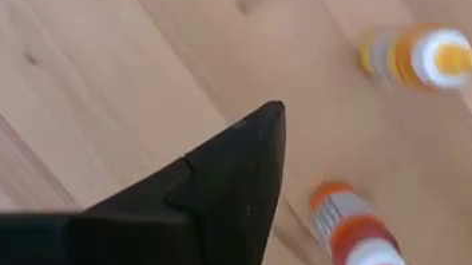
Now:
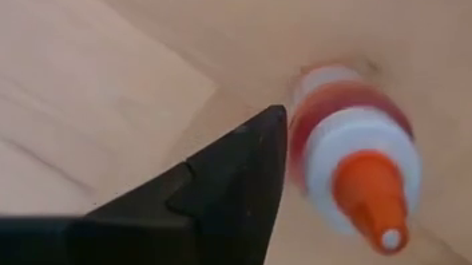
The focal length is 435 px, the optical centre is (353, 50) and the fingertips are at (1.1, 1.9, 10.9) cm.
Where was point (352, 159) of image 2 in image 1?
out of view
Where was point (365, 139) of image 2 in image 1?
[377, 254]
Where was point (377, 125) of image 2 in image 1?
[380, 244]
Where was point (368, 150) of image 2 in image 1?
out of view
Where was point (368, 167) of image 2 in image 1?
out of view
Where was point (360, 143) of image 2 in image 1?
[375, 259]
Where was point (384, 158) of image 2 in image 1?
out of view
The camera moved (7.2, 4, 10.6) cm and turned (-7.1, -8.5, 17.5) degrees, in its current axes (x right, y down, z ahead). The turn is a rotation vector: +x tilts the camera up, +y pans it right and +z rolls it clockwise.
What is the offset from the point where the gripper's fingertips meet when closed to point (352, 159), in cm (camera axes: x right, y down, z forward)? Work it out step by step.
Match in image 1: out of view, so can't triangulate
Estimated depth ~ 9.8 cm
Right of the camera = (x - centre x) * depth / focal length = (352 - 353) * 9.8 / 435 = 0.0 cm
Down from the camera = (y - centre y) * depth / focal length = (159 - 50) * 9.8 / 435 = 2.5 cm
Offset = (right, down, depth) - fingertips = (0.0, 2.5, 9.8) - (1.1, 1.9, 10.9) = (-1.1, 0.6, -1.1) cm
Between the fingers? yes
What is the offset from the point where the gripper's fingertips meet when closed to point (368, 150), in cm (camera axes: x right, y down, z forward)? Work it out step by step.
Match in image 1: out of view, so can't triangulate
Estimated depth ~ 10.0 cm
Right of the camera = (x - centre x) * depth / focal length = (368 - 353) * 10.0 / 435 = 0.3 cm
Down from the camera = (y - centre y) * depth / focal length = (150 - 50) * 10.0 / 435 = 2.3 cm
Offset = (right, down, depth) - fingertips = (0.3, 2.3, 10.0) - (1.1, 1.9, 10.9) = (-0.8, 0.4, -0.9) cm
Between the fingers? yes
